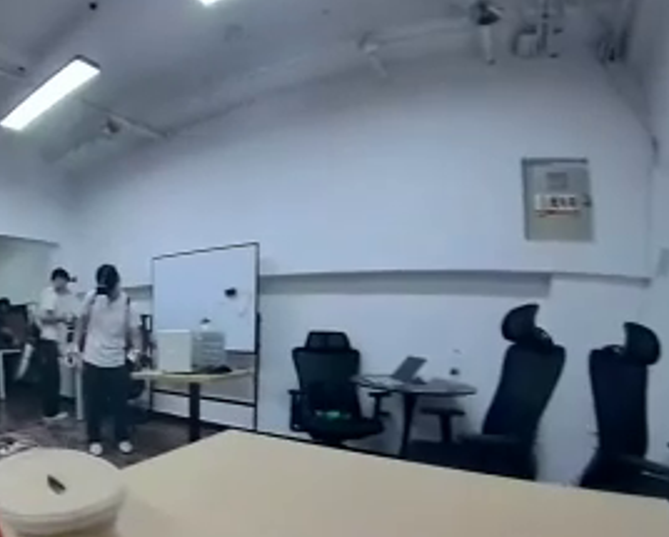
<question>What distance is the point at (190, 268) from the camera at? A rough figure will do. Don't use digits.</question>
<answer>three hundred twenty-four centimetres</answer>
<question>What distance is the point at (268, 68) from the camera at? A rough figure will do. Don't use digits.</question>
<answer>two hundred ninety-eight centimetres</answer>
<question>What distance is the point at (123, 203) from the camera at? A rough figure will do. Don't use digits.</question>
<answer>three hundred ninety-three centimetres</answer>
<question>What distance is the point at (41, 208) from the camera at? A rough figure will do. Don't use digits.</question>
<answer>three hundred eighty-five centimetres</answer>
